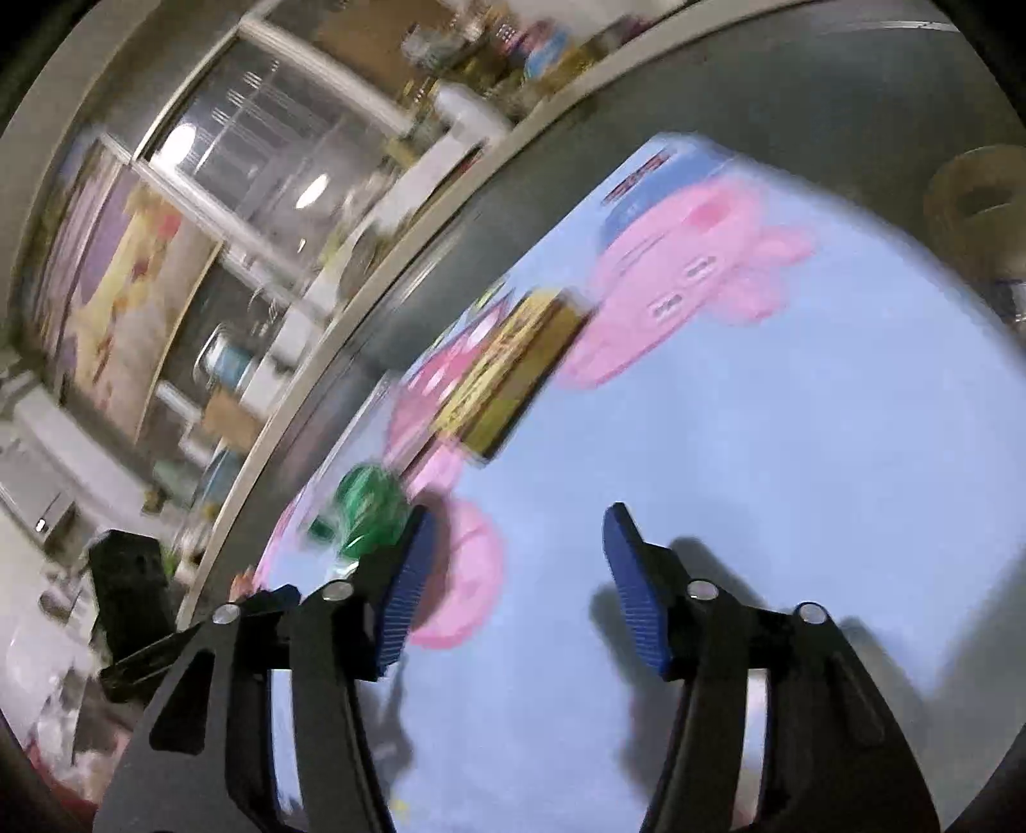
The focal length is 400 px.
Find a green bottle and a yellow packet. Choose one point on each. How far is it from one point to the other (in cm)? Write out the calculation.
Green bottle: at (366, 507), depth ≈ 22.4 cm
Yellow packet: at (507, 372), depth ≈ 23.6 cm
Difference across the image ≈ 11.9 cm
Depth difference = 23.6 − 22.4 = 1.2 cm
Distance = √(difference across the image² + depth difference²) = √(11.9² + 1.2²) = 12.0 cm
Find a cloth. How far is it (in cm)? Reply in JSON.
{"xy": [770, 449], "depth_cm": 11.3}
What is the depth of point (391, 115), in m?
1.026
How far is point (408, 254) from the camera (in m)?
0.737
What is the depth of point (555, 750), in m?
0.106
